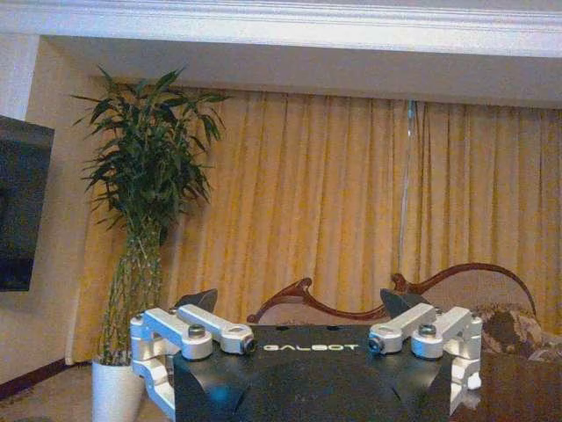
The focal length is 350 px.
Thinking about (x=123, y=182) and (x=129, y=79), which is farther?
(x=129, y=79)

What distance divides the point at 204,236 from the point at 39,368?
1462 mm

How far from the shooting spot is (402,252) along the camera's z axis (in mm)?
2633

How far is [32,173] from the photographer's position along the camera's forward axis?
1.95 metres

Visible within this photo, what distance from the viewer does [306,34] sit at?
6.769ft

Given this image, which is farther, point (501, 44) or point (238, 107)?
point (238, 107)

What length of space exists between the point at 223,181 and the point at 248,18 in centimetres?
118.8

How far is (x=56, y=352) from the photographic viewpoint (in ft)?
8.39

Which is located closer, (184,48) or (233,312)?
(184,48)

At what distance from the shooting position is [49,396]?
2.18 metres

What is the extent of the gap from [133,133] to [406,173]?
1.97 meters

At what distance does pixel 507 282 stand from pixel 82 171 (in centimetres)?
308.1

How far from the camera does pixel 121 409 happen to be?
6.206 feet

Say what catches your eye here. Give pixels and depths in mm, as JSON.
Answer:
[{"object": "potted plant", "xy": [145, 221], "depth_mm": 2078}, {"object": "curtain", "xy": [334, 193], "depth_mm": 2724}]

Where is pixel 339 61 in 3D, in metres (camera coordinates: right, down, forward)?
(0.366, -0.992, 2.222)

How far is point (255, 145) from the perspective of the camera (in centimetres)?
280.9

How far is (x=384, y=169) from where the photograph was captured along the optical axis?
272.0 cm

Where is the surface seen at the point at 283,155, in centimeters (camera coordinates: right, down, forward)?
(0.4, -48.6, 278.6)
